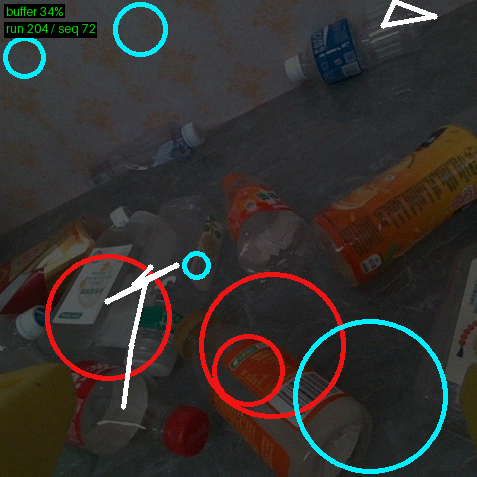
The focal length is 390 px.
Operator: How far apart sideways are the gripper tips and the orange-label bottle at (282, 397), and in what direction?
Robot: 8 millimetres to the right
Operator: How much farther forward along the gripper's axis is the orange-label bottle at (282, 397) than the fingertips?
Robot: ~82 millimetres
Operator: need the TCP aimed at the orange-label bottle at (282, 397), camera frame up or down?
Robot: down
